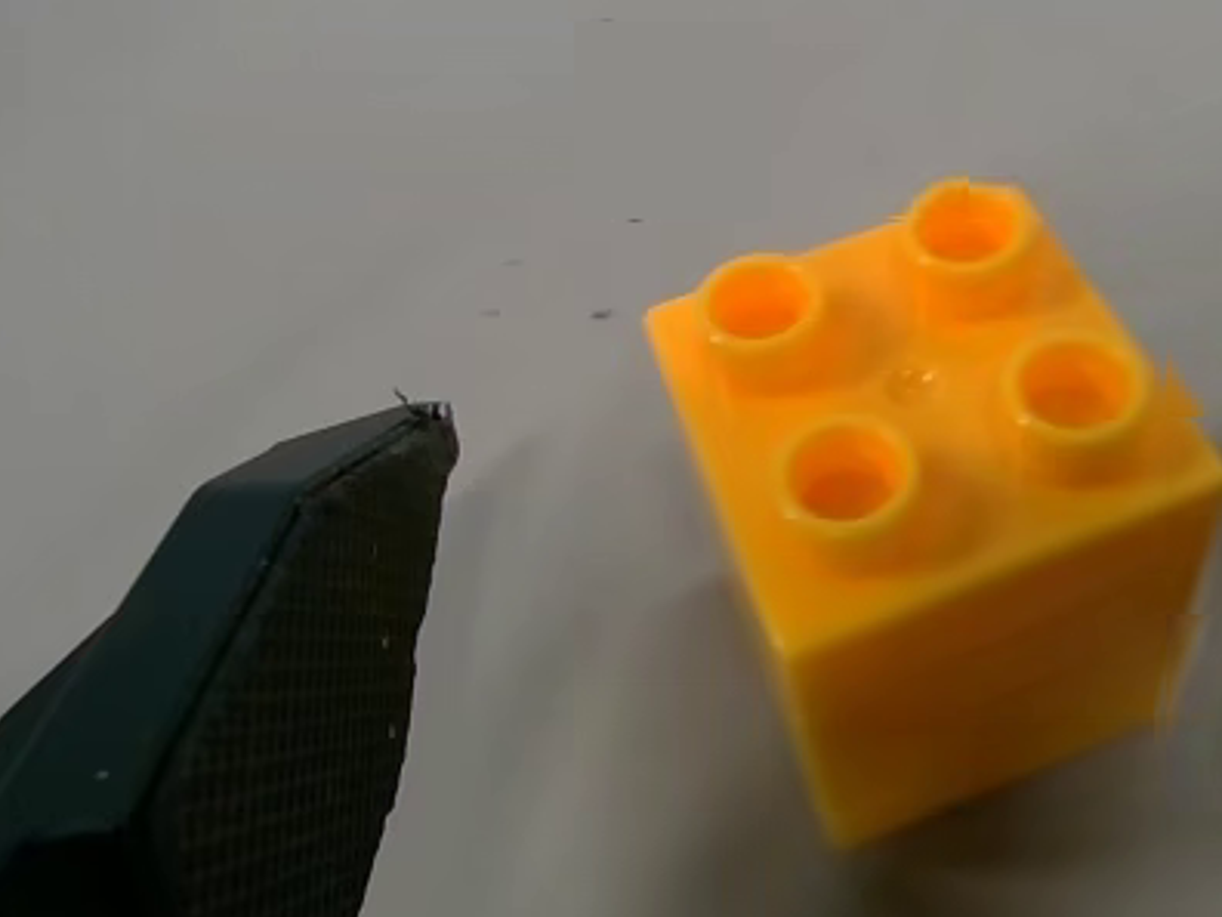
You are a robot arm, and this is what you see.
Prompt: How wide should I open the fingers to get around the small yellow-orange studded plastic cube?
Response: 33 mm

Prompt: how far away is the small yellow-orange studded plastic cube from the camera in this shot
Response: 82 mm

